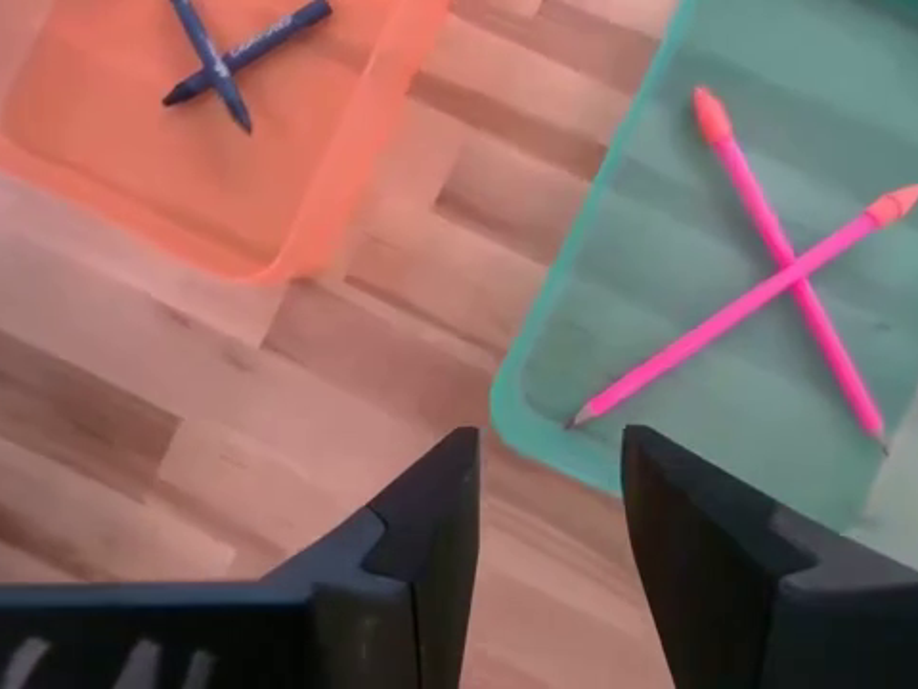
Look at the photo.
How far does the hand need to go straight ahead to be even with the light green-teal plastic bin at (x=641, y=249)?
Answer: approximately 19 cm
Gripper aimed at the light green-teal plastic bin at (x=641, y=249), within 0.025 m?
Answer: no
